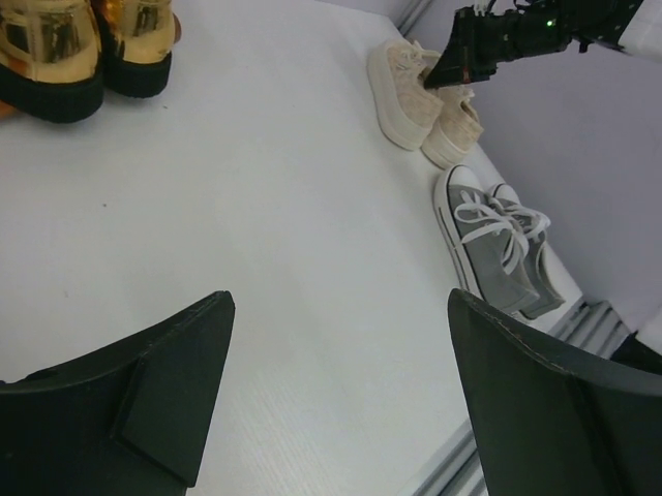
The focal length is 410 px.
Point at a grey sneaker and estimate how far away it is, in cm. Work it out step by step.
Pixel: (488, 245)
Endpoints: (451, 251), (518, 227)
Size in the image = √((518 - 451)² + (251 - 227)²) = 71 px
Physical size ≈ 9.5 cm
Distance from the camera = focal length × physical size / size in the image = 410 × 9.5 / 71 = 54.9 cm
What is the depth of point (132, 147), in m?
0.389
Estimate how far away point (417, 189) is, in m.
0.615
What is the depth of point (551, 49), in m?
0.502
